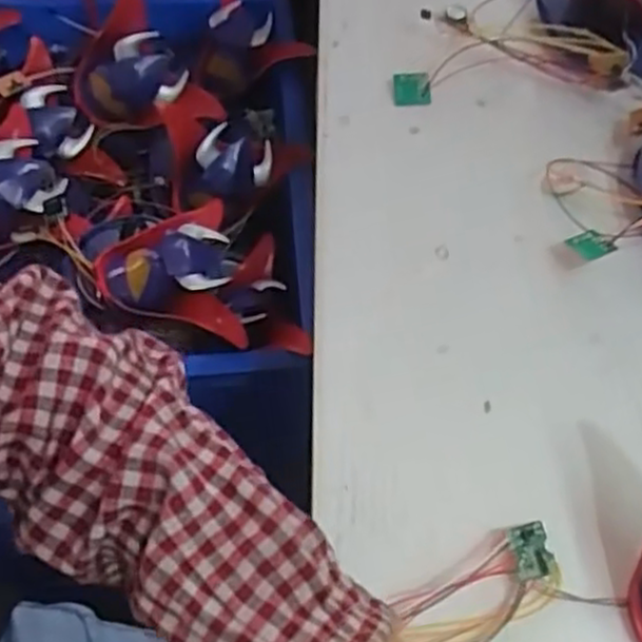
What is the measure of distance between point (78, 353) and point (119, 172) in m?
0.39

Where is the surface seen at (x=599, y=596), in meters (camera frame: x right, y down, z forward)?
(0.133, 0.131, 0.367)

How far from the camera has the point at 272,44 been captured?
2.306 ft

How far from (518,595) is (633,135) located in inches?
11.50

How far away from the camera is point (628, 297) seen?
445 mm

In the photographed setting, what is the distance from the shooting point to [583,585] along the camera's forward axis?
36.9 centimetres

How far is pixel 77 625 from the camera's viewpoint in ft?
1.65

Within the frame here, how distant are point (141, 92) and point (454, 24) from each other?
0.842 ft

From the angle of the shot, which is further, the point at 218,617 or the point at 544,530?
the point at 544,530

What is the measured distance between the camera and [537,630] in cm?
35.7

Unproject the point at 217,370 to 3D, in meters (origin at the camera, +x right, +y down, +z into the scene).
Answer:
(-0.072, 0.035, 0.572)

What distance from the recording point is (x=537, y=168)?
485 mm

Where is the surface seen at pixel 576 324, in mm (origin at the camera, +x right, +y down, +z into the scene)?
(147, 2, 440)

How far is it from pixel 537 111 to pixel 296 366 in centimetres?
24.2

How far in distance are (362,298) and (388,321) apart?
2.1 cm

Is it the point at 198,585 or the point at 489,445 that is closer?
the point at 198,585

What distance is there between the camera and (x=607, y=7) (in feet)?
1.67

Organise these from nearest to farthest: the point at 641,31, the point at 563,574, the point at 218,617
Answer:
1. the point at 218,617
2. the point at 563,574
3. the point at 641,31

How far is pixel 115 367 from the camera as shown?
0.33 meters

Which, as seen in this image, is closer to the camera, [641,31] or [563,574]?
[563,574]

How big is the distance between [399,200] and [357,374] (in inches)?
4.62

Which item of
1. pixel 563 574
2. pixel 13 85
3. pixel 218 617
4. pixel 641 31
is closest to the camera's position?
pixel 218 617

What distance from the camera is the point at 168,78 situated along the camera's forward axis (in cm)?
64.5
